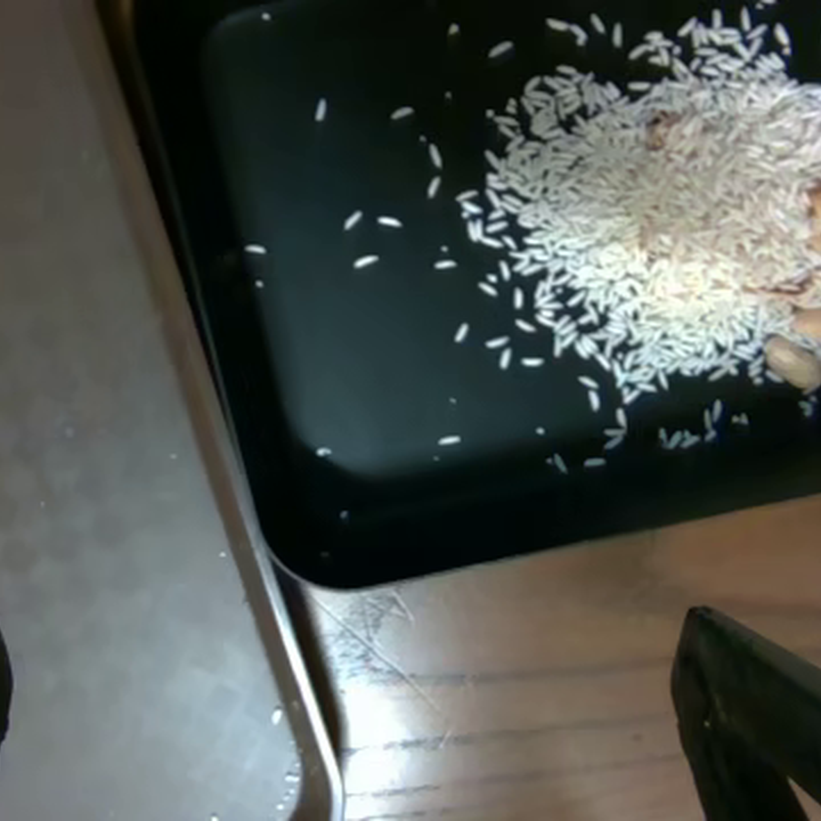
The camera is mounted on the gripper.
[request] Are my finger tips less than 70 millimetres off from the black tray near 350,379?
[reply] no
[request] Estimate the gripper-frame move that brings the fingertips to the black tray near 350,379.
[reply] 7 millimetres right, 21 millimetres down, 152 millimetres forward
